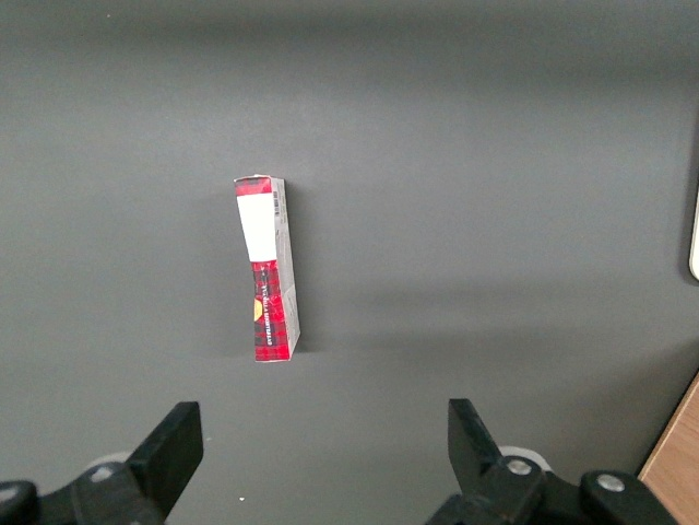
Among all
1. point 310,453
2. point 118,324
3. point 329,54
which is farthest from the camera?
point 310,453

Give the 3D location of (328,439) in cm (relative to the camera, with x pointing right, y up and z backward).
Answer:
(-3.4, -23.5, -58.2)

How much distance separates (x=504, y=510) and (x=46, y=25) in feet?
2.056

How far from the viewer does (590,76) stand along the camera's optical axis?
487mm

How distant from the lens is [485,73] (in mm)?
485

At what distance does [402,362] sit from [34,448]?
0.520 meters

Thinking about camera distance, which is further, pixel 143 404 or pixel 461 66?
pixel 143 404

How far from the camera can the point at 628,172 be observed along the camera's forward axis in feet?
1.673

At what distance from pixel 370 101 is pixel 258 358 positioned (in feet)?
1.075

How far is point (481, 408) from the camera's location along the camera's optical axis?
0.610 metres

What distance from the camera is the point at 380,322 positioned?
0.547m

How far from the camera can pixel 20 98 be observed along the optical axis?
1.606ft

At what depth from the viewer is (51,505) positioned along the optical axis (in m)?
0.093

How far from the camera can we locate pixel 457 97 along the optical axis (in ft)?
1.609

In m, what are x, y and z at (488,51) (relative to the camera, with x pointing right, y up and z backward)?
(0.155, 0.246, -0.480)

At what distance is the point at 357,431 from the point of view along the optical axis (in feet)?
1.905

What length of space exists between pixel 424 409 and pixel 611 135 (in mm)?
415

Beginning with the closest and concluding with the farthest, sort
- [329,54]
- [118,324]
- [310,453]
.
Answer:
[329,54]
[118,324]
[310,453]

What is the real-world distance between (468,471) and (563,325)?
1.636 feet

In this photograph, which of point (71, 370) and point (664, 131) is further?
point (71, 370)

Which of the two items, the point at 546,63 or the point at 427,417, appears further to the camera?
the point at 427,417

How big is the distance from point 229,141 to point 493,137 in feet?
1.021

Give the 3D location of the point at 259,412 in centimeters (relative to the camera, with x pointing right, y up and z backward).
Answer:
(-12.6, -19.5, -57.1)
